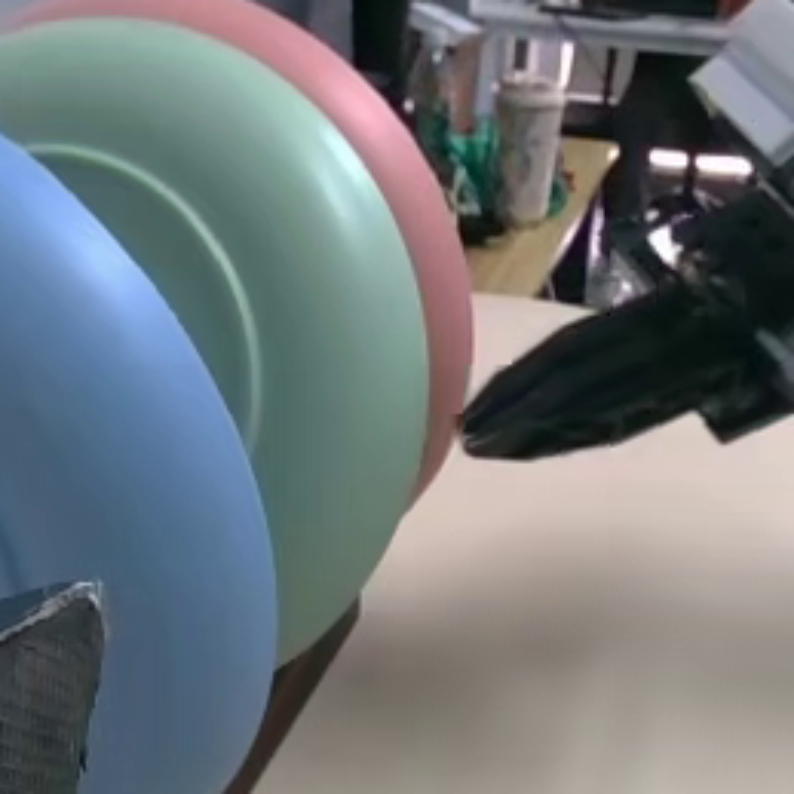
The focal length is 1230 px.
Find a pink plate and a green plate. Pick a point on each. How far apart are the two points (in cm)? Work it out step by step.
Pink plate: at (280, 44), depth: about 31.0 cm
Green plate: at (200, 157), depth: about 28.7 cm
Difference in the image plane: about 3.9 cm
Depth difference = 31.0 - 28.7 = 2.3 cm
Distance = sqrt(difference in the image plane^2 + depth difference^2) = sqrt(3.9^2 + 2.3^2) = 4.5 cm
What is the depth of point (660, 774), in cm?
34.6
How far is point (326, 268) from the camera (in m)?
0.29
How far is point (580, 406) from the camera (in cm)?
35.1
